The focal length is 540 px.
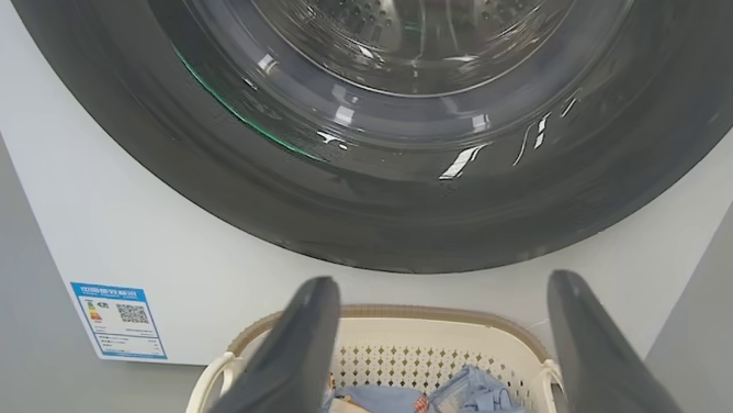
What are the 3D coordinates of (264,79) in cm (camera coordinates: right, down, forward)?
(-7.0, -8.9, 39.7)

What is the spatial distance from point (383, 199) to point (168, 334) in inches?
11.15

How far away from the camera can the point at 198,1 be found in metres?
0.37

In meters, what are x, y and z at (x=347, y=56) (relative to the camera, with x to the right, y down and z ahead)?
(-0.014, -0.112, 0.413)

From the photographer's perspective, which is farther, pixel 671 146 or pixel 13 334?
pixel 13 334

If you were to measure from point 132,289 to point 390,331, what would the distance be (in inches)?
9.07

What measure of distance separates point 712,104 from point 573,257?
0.18m

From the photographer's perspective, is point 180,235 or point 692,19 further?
point 180,235

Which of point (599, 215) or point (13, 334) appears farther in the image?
point (13, 334)

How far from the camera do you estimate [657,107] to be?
32.9 cm

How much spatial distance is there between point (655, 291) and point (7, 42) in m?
0.54

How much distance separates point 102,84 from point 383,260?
22.1 cm

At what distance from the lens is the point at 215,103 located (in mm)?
378

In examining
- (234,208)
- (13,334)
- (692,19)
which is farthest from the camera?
(13,334)

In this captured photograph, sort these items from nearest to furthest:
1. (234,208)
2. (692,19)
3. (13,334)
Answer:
(692,19) < (234,208) < (13,334)

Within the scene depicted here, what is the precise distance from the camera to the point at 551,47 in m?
0.37

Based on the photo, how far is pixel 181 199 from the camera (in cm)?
45.3

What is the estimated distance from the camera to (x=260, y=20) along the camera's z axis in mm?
392

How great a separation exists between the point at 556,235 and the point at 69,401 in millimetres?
488

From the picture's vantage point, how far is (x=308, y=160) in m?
0.39

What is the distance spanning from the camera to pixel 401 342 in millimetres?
520

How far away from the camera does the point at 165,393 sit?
1.900ft

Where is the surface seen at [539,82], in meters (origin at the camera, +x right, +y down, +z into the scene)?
(0.125, -0.090, 0.382)
